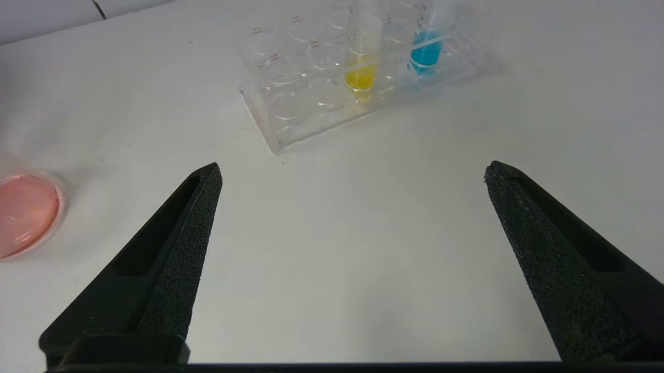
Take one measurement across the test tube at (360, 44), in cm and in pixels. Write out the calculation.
True span ≈ 2.8 cm
Endpoints: (348, 44), (380, 46)
Apparent span = √((380 − 348)² + (46 − 44)²) = 32 px
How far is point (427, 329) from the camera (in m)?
0.250
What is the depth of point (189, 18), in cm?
39.8
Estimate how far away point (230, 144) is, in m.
0.318
